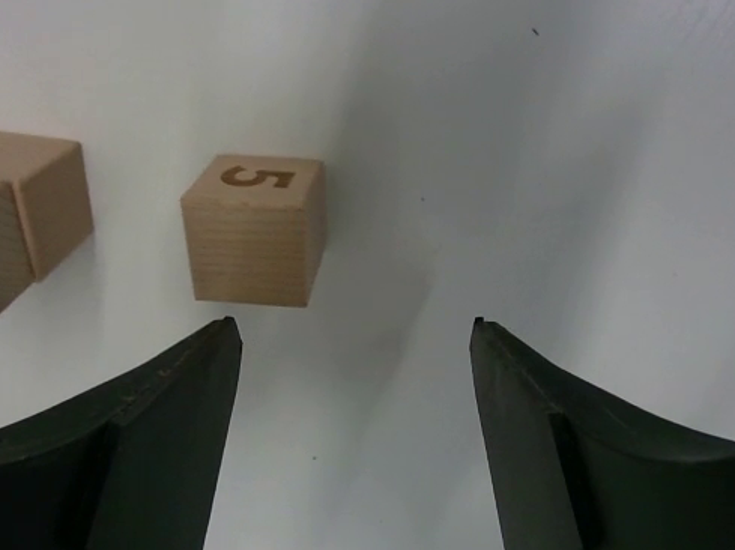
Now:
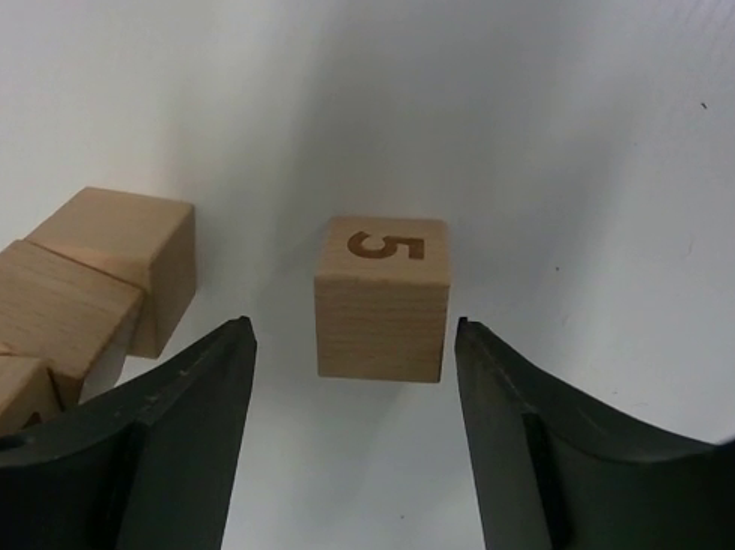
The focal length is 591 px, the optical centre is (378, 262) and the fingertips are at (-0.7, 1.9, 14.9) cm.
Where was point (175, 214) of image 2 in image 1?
[58, 149]
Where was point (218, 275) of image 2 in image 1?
[108, 207]
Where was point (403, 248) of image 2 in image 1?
[272, 179]
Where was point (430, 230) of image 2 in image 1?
[305, 166]
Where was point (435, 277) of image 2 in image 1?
[292, 201]
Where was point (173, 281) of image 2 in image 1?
[58, 209]
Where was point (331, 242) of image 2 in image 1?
[206, 173]
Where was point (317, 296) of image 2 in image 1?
[185, 219]
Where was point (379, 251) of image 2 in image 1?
[248, 181]
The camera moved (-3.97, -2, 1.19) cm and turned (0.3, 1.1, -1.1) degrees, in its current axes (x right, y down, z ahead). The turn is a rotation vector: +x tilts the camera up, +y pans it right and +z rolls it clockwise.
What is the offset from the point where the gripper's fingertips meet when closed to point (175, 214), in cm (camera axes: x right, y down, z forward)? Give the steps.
Match in image 1: (58, 149)
Lens distortion: small
With the camera's turn undone = (58, 149) rotated by (-0.3, -1.1, 1.1) degrees = (46, 145)
Disparity in x = 46 − 175 = -129 px
Pixels from centre = 46 − 378 = -332 px
Depth = (focal length × move right − pixels from centre × move ahead) ÷ disparity = (591 × (-3.97) − (-332) × 1.19) ÷ (-129) = (-2346.27 − (-395.08)) ÷ (-129) = -1951.19 ÷ (-129) = 15.1 cm
Right of the camera = (x − centre x) × depth ÷ focal length = (175 − 378) × 15.1 ÷ 591 = -5.2 cm
Down from the camera = (y − centre y) × depth ÷ focal length = (214 − 262) × 15.1 ÷ 591 = -1.2 cm
From the fingertips = (right, down, depth) − fingertips = (-5.2, -1.2, 15.1) − (-0.7, 1.9, 14.9) = (-4.5, -3.1, 0.2) cm
If I closed now, would that point be between the fingertips? no
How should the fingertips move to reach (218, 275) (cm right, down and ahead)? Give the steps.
Match in image 1: (108, 207)
Lens distortion: small
With the camera's turn undone = (108, 207) rotated by (-0.3, -1.1, 1.1) degrees = (95, 204)
Disparity in x = 95 − 218 = -123 px
Pixels from centre = 95 − 378 = -283 px
Depth = (focal length × move right − pixels from centre × move ahead) ÷ disparity = (591 × (-3.97) − (-283) × 1.19) ÷ (-123) = (-2346.27 − (-336.77)) ÷ (-123) = -2009.5 ÷ (-123) = 16.3 cm
Right of the camera = (x − centre x) × depth ÷ focal length = (218 − 378) × 16.3 ÷ 591 = -4.4 cm
Down from the camera = (y − centre y) × depth ÷ focal length = (275 − 262) × 16.3 ÷ 591 = 0.4 cm
From the fingertips = (right, down, depth) − fingertips = (-4.4, 0.4, 16.3) − (-0.7, 1.9, 14.9) = (-3.7, -1.5, 1.4) cm
If I closed now, would that point be between the fingertips? no
